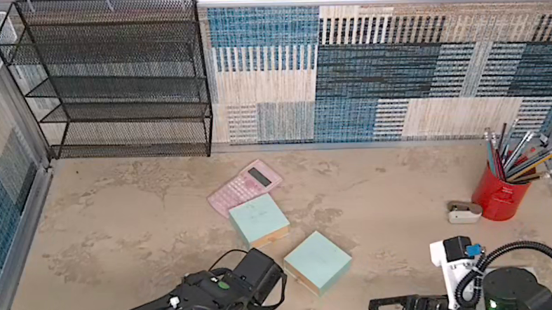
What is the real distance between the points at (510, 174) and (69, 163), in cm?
95.3
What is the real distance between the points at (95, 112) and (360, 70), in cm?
58.1
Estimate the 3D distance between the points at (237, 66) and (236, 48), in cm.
4.5
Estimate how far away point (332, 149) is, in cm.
125.9
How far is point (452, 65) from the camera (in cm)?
112.3
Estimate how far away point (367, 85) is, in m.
1.150
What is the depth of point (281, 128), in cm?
123.8
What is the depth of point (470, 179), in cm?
117.4
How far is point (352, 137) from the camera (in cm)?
126.2
